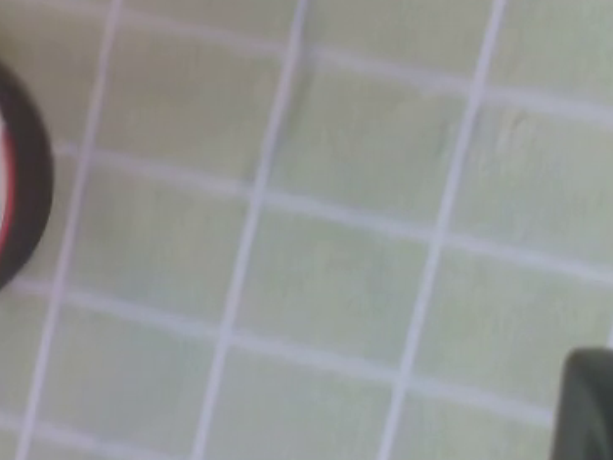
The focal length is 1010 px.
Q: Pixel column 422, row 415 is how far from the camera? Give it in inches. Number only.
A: 10.5
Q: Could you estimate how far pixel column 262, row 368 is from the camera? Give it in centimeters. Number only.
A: 26.9
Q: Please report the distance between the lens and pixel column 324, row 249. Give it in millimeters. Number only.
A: 265
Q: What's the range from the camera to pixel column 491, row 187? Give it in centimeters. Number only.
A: 26.0
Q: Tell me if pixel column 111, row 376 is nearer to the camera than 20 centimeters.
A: no
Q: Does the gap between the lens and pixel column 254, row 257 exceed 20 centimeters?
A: yes
